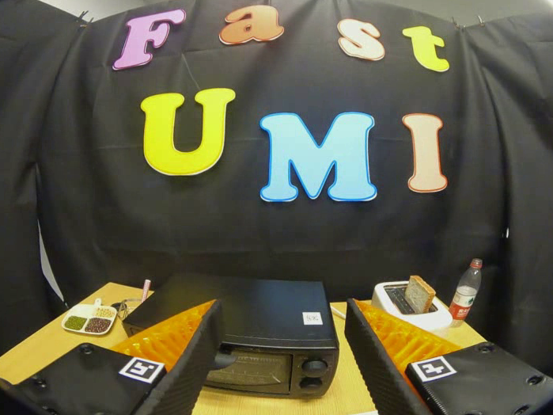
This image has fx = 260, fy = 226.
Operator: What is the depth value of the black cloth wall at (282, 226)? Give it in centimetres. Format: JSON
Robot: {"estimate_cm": 75}
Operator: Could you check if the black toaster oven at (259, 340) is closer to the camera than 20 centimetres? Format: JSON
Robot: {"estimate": false}
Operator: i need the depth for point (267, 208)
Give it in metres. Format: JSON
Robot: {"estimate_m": 0.74}
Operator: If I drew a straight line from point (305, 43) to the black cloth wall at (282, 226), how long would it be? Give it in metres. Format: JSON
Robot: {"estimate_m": 0.70}
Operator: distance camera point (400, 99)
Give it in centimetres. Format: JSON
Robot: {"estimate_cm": 70}
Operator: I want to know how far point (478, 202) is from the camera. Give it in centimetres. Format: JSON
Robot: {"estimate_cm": 70}
